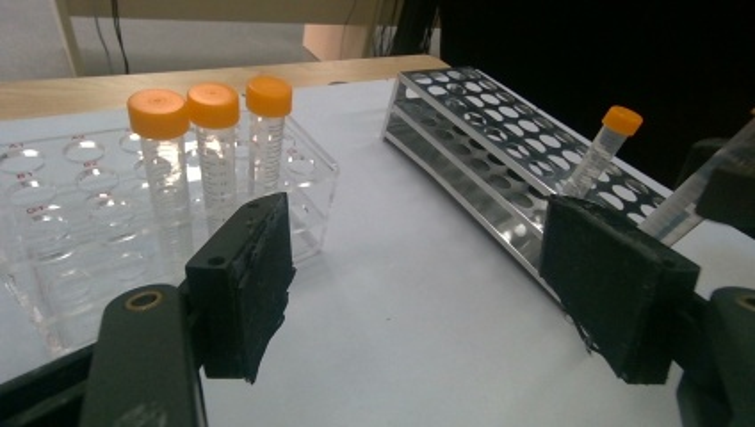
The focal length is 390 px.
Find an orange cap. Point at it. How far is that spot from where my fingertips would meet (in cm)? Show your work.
Where the fingertips would meet: at (411, 220), depth ≈ 11.2 cm
Orange cap: at (267, 91), depth ≈ 17.4 cm
Forward = object depth - fingertip depth = 17.4 - 11.2 = 6.2 cm
Right of the fingertips ≈ -5.9 cm
Down from the fingertips ≈ -5.7 cm
Total distance = √(forward² + right² + down²) = √(6.2² + (-5.9)² + (-5.7)²) = 10.3 cm
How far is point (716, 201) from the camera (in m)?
0.15
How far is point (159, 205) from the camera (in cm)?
17.2
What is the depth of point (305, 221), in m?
0.24
